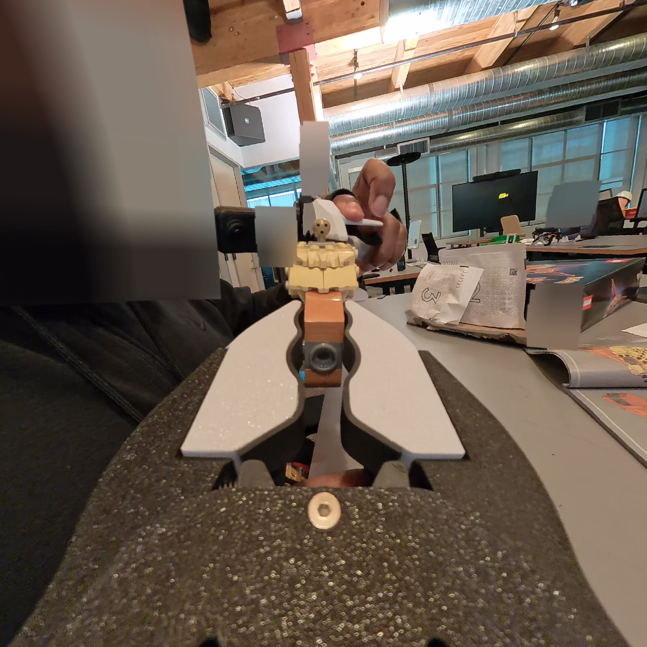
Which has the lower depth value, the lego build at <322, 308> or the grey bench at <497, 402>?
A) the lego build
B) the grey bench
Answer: A) the lego build
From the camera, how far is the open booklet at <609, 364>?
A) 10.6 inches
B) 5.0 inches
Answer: A) 10.6 inches
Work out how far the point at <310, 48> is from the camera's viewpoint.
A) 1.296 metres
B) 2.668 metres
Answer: B) 2.668 metres
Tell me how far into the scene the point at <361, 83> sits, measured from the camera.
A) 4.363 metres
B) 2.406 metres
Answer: A) 4.363 metres
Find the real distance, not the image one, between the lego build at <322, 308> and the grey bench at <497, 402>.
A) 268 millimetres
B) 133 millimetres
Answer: A) 268 millimetres
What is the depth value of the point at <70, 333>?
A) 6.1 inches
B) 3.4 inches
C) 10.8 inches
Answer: A) 6.1 inches
